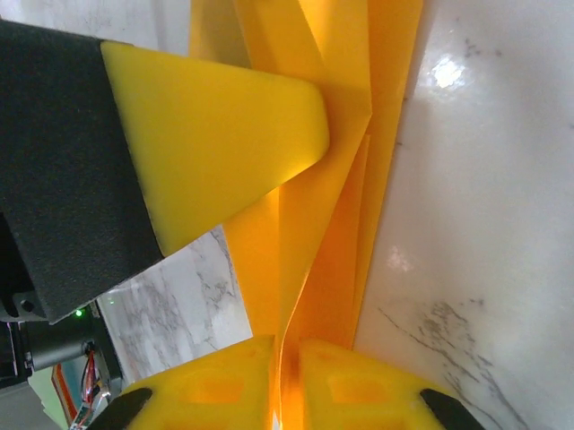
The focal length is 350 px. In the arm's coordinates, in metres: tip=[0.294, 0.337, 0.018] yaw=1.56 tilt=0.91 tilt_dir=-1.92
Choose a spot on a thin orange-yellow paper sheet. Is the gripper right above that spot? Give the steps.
Thin orange-yellow paper sheet: at (301, 244)
Spot straight below the gripper: (289, 354)
Error right in the image ≈ 0.004 m
Error up in the image ≈ 0.031 m
Image right, in the arm's axes = (cos(yaw), sin(yaw)) = (cos(1.56), sin(1.56)) = (0.011, 1.000)
Image up, in the arm's axes = (-sin(yaw), cos(yaw)) = (-1.000, 0.011)
Move = error right × image right + error up × image up = 0.004 × (0.011, 1.000) + 0.031 × (-1.000, 0.011) = (-0.031, 0.004) m
New position = tip + move = (0.294, 0.337) + (-0.031, 0.004) = (0.263, 0.341) m
Distance to move = √((-0.031)² + 0.004²) = 0.031 m
Lined up (within 0.02 m)? 0.031 ≥ 0.02, so no
